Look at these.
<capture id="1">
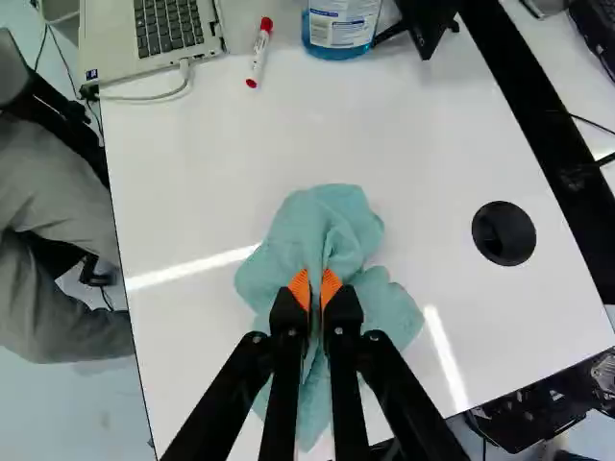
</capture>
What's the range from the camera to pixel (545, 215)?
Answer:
From where the picture was taken, pixel (545, 215) is about 0.318 meters away.
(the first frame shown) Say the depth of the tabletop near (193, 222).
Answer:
From the lens, the tabletop near (193, 222) is about 0.303 meters away.
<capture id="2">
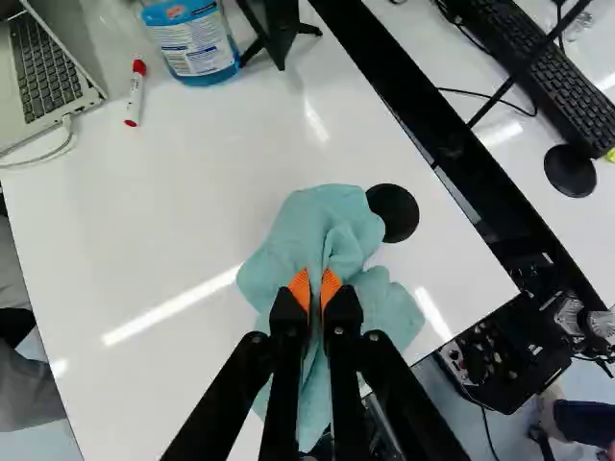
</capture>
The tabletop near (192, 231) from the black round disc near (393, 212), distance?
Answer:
As the crow flies, the tabletop near (192, 231) to the black round disc near (393, 212) is 0.289 meters.
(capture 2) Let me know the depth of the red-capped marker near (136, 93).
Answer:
The photo places the red-capped marker near (136, 93) at a depth of 0.356 meters.
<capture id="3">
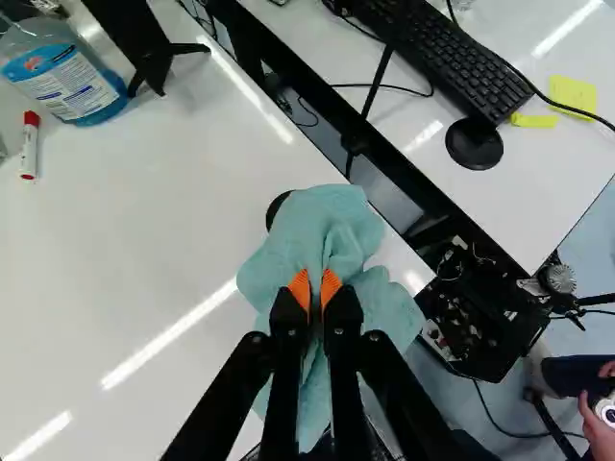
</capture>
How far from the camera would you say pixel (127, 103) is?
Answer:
From where the picture was taken, pixel (127, 103) is about 0.367 meters away.
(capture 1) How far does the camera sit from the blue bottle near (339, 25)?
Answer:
The distance between the camera and the blue bottle near (339, 25) comes out to 0.304 meters.
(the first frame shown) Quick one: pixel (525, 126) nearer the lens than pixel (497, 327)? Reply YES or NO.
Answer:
NO
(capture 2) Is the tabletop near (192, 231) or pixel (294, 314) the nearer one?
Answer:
Between pixel (294, 314) and the tabletop near (192, 231), the nearer to the camera turns out to be pixel (294, 314).
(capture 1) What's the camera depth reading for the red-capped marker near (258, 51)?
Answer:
The photo places the red-capped marker near (258, 51) at a depth of 0.340 meters.
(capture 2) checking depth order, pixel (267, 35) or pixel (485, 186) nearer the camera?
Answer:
Between pixel (485, 186) and pixel (267, 35), the nearer to the camera turns out to be pixel (267, 35).
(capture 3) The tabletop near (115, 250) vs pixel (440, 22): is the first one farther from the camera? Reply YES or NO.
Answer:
NO
